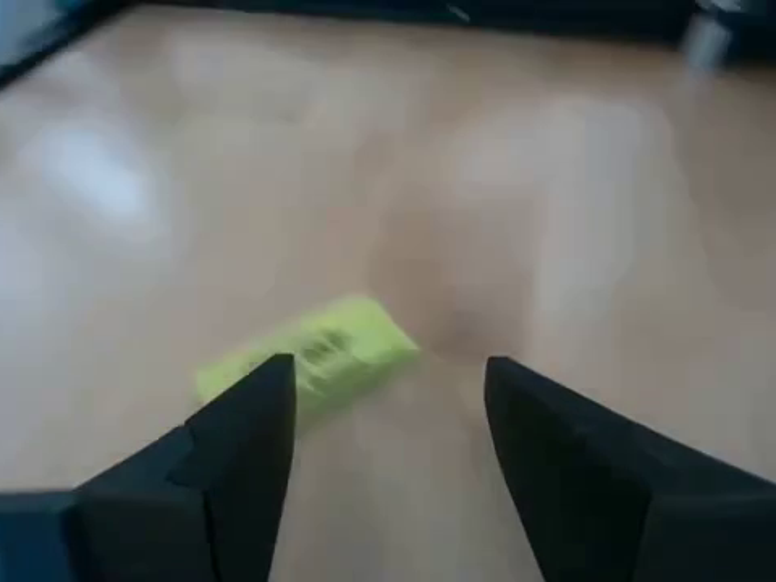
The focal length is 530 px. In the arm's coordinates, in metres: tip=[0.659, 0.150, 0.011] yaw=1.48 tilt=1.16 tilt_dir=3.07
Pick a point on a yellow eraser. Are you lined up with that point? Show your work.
Yellow eraser: at (309, 356)
Where the gripper would land, going straight down: (400, 396)
Offset right in the image ~ -0.020 m
Offset up in the image ~ 0.008 m
Image right, in the arm's axes = (cos(yaw), sin(yaw)) = (cos(1.48), sin(1.48)) = (0.091, 0.996)
Image up, in the arm's axes = (-sin(yaw), cos(yaw)) = (-0.996, 0.091)
Move = offset right * image right + offset up * image up = -0.020 * (0.091, 0.996) + 0.008 * (-0.996, 0.091) = (-0.010, -0.019) m
Goal = tip + move = (0.659, 0.150) + (-0.010, -0.019) = (0.649, 0.131) m
Distance to move = sqrt((-0.010)**2 + (-0.019)**2) = 0.021 m
Lined up (within 0.02 m)? 0.021 >= 0.02, so no
